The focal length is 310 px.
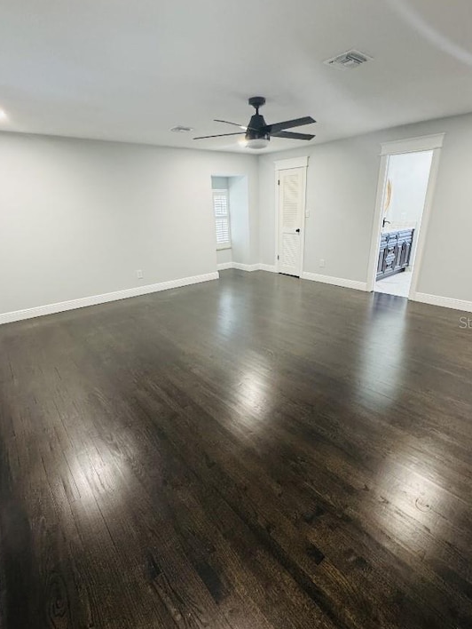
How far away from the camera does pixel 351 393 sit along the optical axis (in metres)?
2.58

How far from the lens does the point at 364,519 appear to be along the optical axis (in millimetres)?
1536

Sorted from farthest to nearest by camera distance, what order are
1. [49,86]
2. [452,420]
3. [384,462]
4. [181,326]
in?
[181,326]
[49,86]
[452,420]
[384,462]

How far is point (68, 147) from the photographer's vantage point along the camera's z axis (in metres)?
4.67

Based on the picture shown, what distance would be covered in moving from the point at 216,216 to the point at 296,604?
7039 millimetres

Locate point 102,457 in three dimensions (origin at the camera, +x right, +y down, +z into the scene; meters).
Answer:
(-0.87, 0.93, 2.03)

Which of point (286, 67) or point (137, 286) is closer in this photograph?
point (286, 67)

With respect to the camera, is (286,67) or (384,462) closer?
(384,462)

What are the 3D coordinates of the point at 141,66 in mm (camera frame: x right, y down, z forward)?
(-701, -1843, 2396)

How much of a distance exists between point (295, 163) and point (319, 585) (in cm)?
628

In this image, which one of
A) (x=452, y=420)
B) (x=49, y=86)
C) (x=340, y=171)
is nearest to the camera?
(x=452, y=420)

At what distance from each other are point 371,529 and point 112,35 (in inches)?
124

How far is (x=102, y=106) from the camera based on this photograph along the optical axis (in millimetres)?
3255

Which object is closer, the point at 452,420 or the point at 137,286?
the point at 452,420

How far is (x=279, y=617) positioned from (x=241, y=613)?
15cm

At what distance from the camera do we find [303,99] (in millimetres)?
3172

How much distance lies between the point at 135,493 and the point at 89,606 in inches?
20.9

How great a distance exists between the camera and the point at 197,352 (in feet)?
11.2

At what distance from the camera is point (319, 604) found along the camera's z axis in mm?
1209

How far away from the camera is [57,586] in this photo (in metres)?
1.32

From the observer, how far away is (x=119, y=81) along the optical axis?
265 centimetres

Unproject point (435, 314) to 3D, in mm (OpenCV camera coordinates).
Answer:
(2776, 16, 4256)

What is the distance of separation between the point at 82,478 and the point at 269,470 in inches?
44.5
